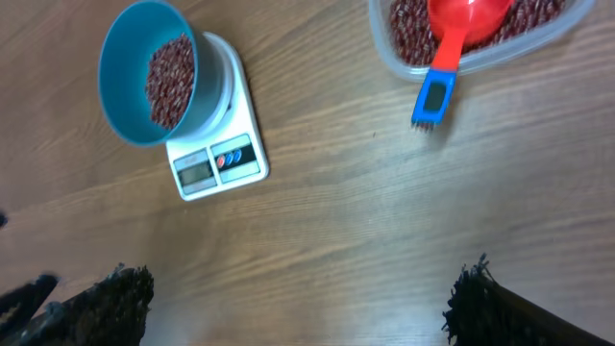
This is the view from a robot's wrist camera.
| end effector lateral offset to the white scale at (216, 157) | Left by 5 inches. |
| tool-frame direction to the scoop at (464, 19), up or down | Up. |
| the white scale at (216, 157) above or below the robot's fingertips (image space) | Above. |
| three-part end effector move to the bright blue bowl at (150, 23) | Left by 8 inches, up by 3 inches, forward by 14 inches. |
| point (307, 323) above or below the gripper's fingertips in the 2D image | Below. |
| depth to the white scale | 17 inches. |
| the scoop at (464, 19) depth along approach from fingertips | 8 inches. |
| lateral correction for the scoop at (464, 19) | Right by 5 inches. |
